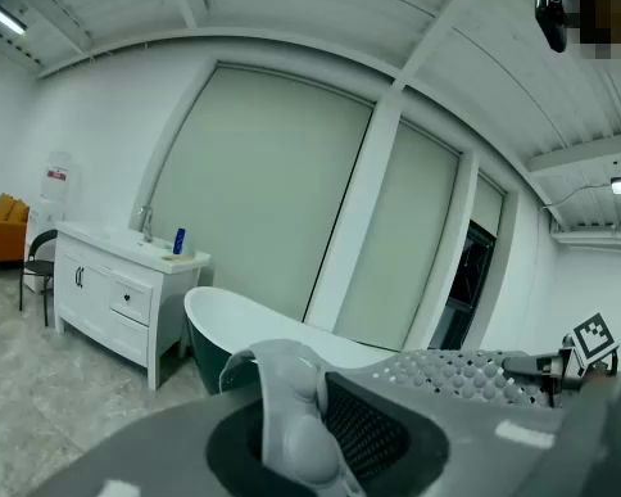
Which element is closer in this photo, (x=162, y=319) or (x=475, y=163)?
(x=162, y=319)

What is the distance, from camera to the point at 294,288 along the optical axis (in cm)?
138.4

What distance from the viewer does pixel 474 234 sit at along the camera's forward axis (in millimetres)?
1598

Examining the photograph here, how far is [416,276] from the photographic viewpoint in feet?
4.86

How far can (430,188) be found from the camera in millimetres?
1497

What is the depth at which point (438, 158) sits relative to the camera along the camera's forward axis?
1514 millimetres

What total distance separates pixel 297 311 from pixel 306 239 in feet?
1.76

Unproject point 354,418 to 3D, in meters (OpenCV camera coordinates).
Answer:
(0.020, 0.076, 0.067)

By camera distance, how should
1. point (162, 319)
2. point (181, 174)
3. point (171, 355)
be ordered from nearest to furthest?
point (162, 319)
point (171, 355)
point (181, 174)

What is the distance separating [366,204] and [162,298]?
1.31m

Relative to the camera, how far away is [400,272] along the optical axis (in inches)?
57.57

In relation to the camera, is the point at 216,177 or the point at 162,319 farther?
the point at 216,177

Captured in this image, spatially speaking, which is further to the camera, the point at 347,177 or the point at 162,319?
the point at 347,177

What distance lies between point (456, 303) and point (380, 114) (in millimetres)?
1865

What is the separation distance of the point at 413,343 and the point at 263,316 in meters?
1.25

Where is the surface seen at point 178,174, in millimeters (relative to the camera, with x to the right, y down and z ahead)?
(-960, -572, 1268)

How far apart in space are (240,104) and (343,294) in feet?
5.41

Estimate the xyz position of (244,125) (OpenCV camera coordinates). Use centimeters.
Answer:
(-49.6, -94.2, 134.5)

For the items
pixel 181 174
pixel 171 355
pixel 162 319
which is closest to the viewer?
pixel 162 319

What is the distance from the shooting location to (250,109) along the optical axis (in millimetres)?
1355

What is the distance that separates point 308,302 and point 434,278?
1.06 meters

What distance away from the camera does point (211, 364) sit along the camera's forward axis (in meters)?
0.57

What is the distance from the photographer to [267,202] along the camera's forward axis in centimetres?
136.5
